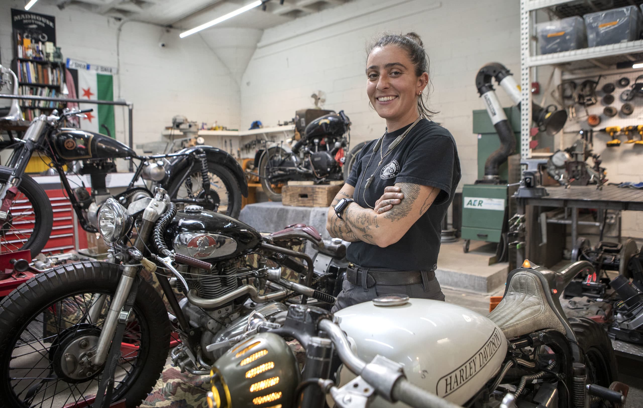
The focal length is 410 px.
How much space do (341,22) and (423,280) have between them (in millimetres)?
6733

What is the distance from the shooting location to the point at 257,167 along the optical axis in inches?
231

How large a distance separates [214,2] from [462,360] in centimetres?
748

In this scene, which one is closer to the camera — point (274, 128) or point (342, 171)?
point (342, 171)

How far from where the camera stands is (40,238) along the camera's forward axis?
2.71 metres

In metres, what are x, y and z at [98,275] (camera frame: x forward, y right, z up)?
(1.58, -0.85, -0.27)

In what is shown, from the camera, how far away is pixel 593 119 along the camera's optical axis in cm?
430

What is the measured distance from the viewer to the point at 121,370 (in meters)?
2.29

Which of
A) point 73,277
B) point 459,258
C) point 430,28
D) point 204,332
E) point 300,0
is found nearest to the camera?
point 73,277

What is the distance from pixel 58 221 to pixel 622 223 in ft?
18.4

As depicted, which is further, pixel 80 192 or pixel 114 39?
pixel 114 39

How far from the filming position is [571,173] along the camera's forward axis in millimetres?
3326

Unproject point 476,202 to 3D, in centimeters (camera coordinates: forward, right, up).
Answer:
(413, 154, 2)

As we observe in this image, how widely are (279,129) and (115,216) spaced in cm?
627

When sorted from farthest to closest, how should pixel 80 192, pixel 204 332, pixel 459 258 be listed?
pixel 459 258
pixel 80 192
pixel 204 332

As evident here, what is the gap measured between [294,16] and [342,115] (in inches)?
156

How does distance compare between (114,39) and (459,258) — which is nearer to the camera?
(459,258)

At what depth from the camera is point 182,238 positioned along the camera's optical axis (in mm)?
1710

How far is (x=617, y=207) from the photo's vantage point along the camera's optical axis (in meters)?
2.28

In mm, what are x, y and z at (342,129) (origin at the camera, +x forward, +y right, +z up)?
(4762, 244, 851)

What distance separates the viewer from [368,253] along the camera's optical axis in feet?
3.94

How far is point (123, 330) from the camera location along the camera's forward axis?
60.2 inches

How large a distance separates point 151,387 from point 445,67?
5354 mm
